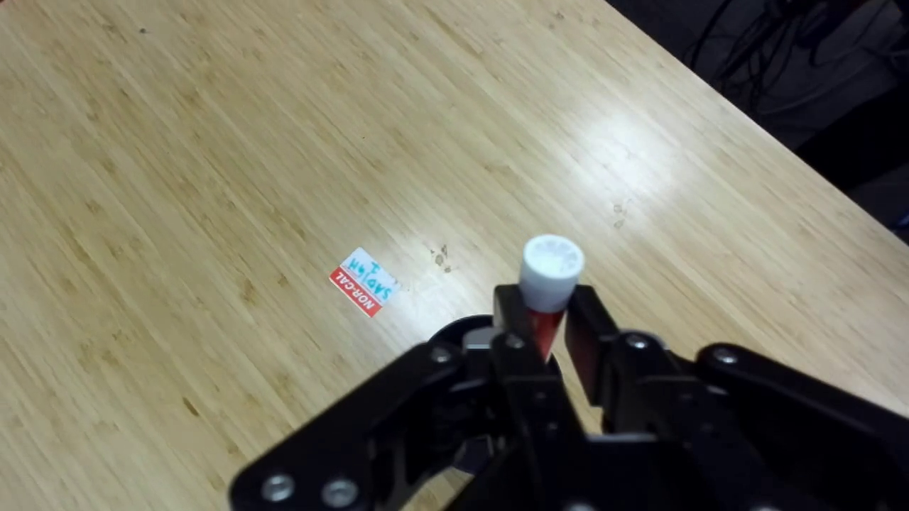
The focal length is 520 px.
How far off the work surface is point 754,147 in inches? 0.0 inches
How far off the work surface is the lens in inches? 16.5 inches
